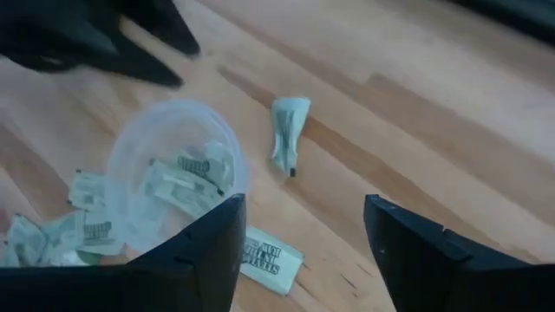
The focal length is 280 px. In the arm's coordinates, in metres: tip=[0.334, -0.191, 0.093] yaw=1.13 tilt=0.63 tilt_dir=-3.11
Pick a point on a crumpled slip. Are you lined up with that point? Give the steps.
Crumpled slip: at (286, 130)
Spot straight below the gripper: (339, 208)
Error right in the picture ≈ -0.039 m
Error up in the picture ≈ 0.061 m
Picture right, in the arm's axes = (cos(yaw), sin(yaw)) = (cos(1.13), sin(1.13)) = (0.427, 0.904)
Picture up, in the arm's axes = (-sin(yaw), cos(yaw)) = (-0.904, 0.427)
Move = error right × picture right + error up × picture up = -0.039 × (0.427, 0.904) + 0.061 × (-0.904, 0.427) = (-0.072, -0.009) m
Goal = tip + move = (0.334, -0.191) + (-0.072, -0.009) = (0.262, -0.200) m
Distance to move = √((-0.072)² + (-0.009)²) = 0.073 m
Lined up (within 0.02 m)? 0.073 ≥ 0.02, so no
